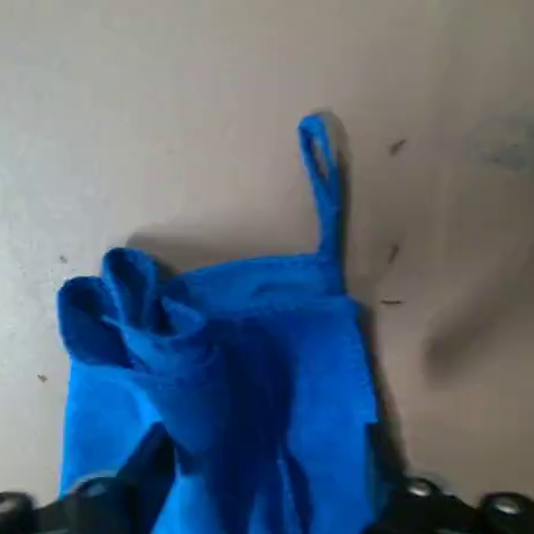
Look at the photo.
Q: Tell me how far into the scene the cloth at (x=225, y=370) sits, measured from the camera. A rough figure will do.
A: Approximately 6 inches.
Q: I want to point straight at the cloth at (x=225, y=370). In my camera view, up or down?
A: Camera frame says up.
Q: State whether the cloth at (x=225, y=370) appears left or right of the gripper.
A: Left, judging by the image.
